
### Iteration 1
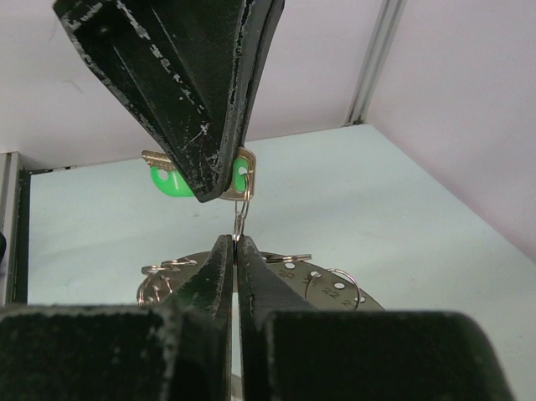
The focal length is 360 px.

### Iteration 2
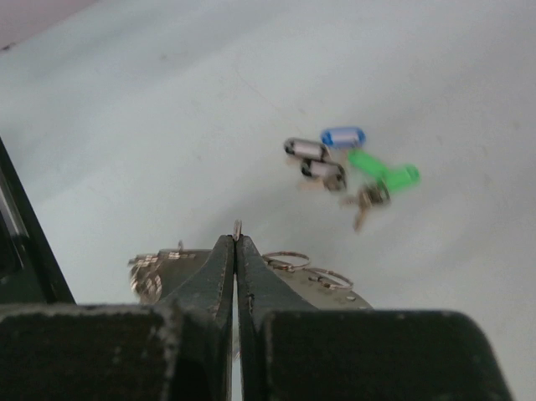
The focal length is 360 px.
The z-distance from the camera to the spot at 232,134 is 43.3cm.
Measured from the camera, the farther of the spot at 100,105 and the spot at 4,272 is the spot at 100,105.
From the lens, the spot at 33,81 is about 47.7cm away.
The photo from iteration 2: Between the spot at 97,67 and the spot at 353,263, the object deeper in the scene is the spot at 97,67.
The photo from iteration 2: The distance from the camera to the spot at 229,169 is 41.4cm.
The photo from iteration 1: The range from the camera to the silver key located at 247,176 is 14.7cm.
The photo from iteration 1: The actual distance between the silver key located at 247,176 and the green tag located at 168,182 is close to 3.6cm.
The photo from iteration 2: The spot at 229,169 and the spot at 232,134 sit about 4.8cm from each other.
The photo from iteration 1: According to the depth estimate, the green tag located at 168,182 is 15.5cm from the camera.
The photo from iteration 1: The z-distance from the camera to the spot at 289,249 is 53.6cm.
